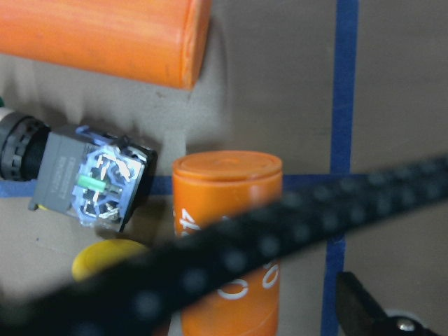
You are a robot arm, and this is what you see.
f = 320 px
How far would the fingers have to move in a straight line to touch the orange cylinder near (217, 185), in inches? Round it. approx. 3 in
